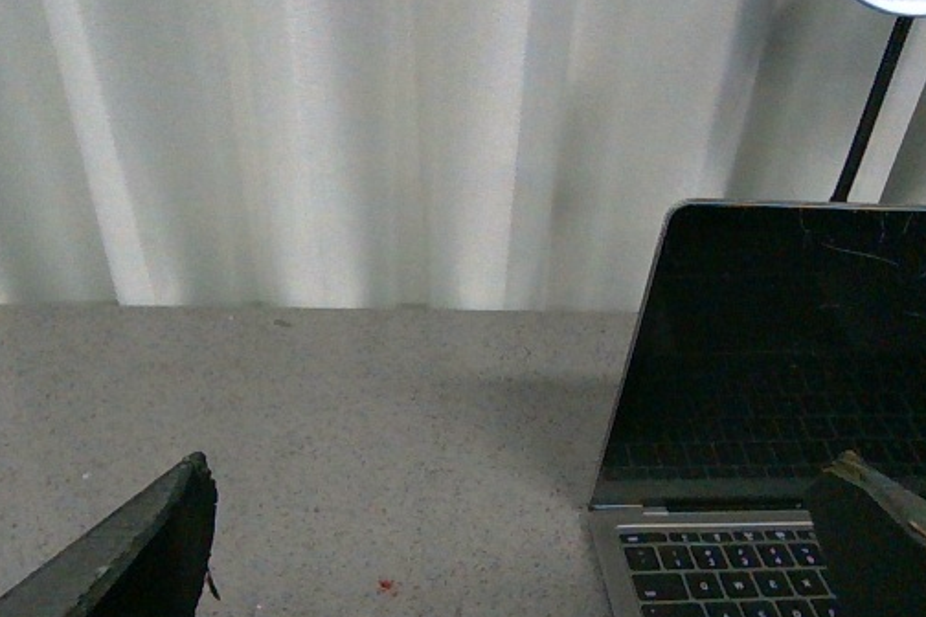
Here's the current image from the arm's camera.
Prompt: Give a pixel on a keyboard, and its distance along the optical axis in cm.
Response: (726, 601), 37.6 cm

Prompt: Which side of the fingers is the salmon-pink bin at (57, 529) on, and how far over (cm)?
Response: I don't see a salmon-pink bin.

